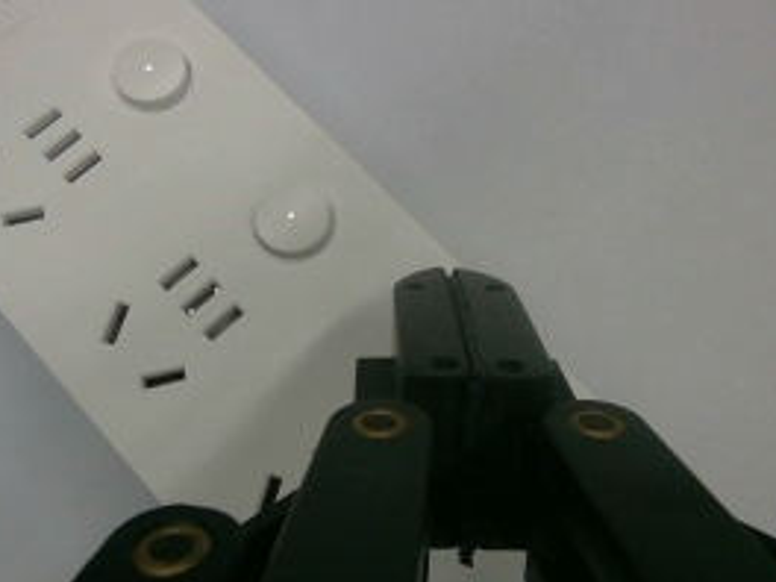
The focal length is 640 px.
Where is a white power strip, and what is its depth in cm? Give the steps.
Position in the image: (189, 248)
Edge pixels: (18, 327), (265, 79)
Apparent size = sqrt((265 - 18)^2 + (327 - 79)^2) = 350 px
Real size: about 6.7 cm
Depth = focal length * real size / apparent size = 640 * 6.7 / 350 = 12.3 cm
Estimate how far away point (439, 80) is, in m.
0.165
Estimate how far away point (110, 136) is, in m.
0.125
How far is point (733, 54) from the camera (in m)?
0.167
